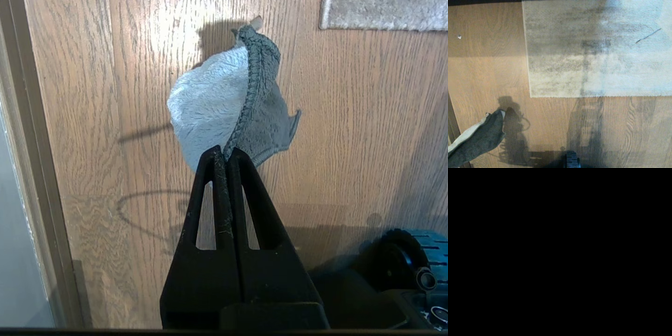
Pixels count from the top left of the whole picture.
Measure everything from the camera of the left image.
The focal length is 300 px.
Query: If I'm looking through this camera, how far away is the surface at (32, 154)?
Result: The surface at (32, 154) sits about 16.6 in away.
Query: Where along the depth axis is the surface at (11, 87), counting from the camera?
Result: 14.7 in.
Query: Work out which of the surface at (67, 323) and the surface at (46, 80) is closer to the camera.
Result: The surface at (46, 80), by the look of it.
Query: How much distance lies between the surface at (374, 26) and the surface at (32, 154), point to point?
Result: Looks like 19.9 in.
Query: Find the distance between the surface at (158, 150) and the camera.
Result: Looks like 19.1 in.
Query: How far is the surface at (312, 68) away from the surface at (11, 87)?
Result: I get 16.1 in.
Query: Estimate depth: the surface at (374, 26).
Result: That's 16.7 in.
Query: Find out if the surface at (312, 68) is farther than 9 in from the camera
Result: Yes
